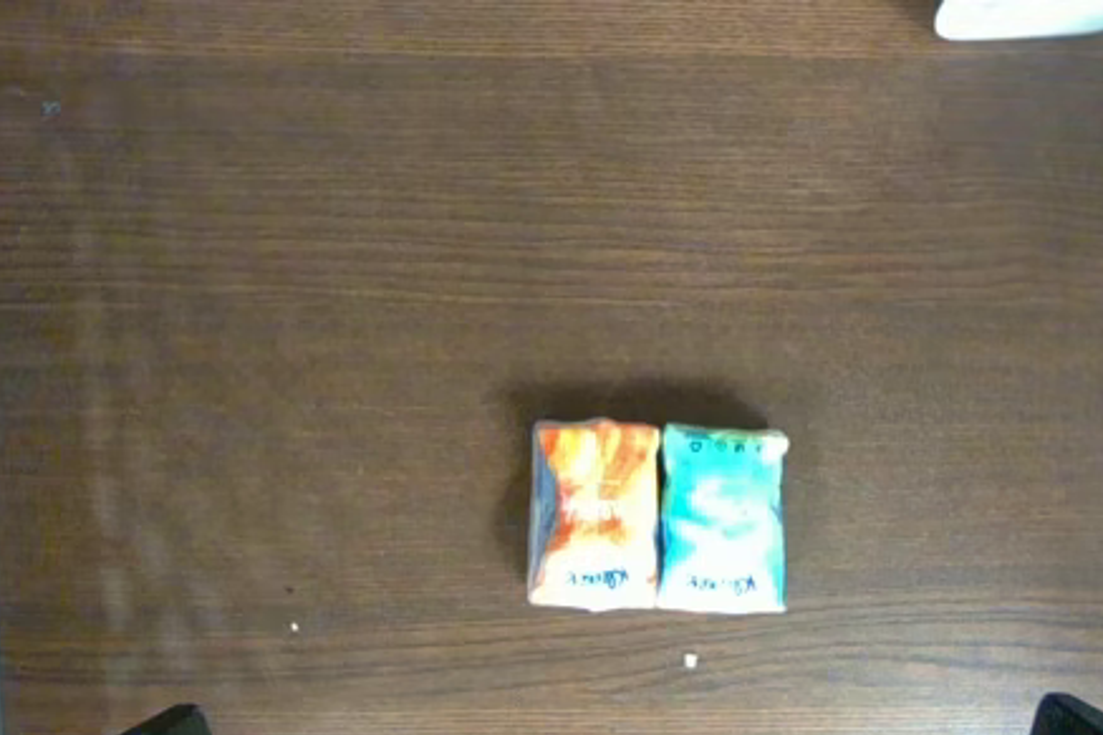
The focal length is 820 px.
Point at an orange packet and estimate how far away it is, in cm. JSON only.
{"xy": [594, 483], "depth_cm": 32.7}
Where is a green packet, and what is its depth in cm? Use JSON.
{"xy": [723, 463], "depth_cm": 32.5}
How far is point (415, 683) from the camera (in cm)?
35.8
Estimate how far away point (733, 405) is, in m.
0.357
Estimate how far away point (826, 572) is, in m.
0.362
